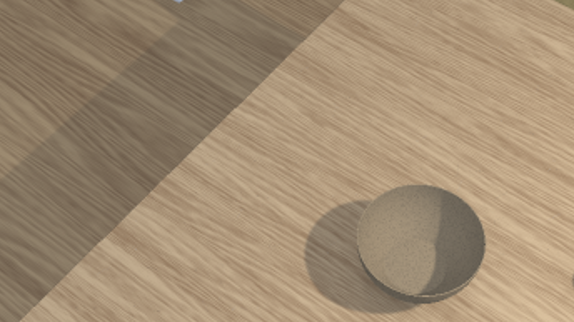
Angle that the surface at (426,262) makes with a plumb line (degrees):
90
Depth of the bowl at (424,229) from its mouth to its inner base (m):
0.074
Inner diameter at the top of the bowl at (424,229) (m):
0.158
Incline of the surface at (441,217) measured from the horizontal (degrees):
59
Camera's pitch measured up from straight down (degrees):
35
